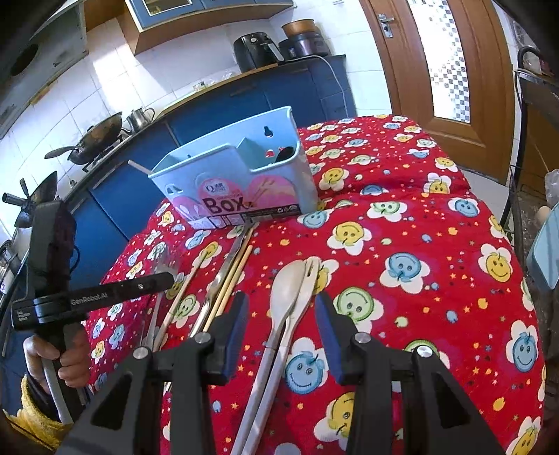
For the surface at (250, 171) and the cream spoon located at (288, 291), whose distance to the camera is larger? surface at (250, 171)
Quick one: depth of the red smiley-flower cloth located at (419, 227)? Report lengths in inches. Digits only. 6.4
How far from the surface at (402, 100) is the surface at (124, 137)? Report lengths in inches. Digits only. 67.0
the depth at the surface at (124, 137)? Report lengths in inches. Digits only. 35.2
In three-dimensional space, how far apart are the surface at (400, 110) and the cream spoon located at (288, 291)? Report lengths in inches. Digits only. 59.6
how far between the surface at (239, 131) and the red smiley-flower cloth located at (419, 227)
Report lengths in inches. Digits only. 8.6
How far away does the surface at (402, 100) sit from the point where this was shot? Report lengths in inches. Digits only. 41.7
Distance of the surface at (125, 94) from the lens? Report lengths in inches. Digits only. 32.2
